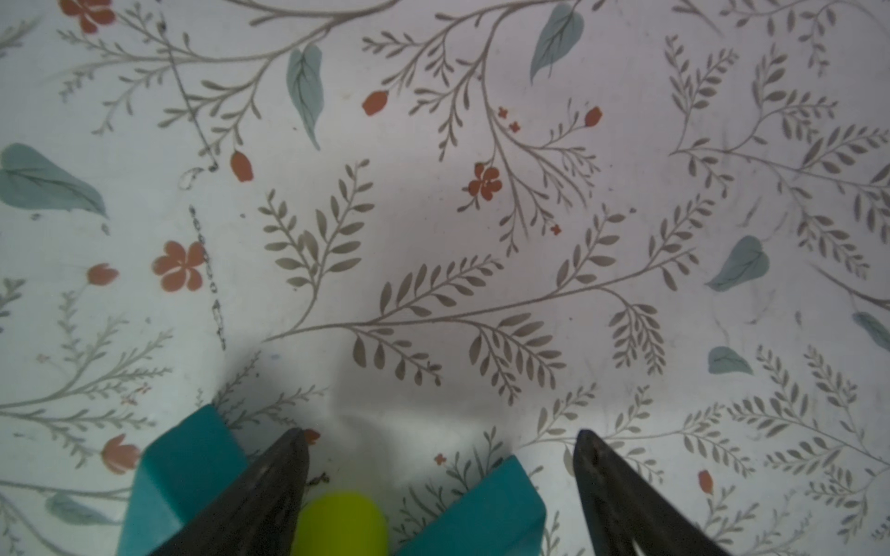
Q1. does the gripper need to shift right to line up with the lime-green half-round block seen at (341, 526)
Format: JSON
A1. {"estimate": false}

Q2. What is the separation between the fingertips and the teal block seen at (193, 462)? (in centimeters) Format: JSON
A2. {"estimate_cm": 7.0}

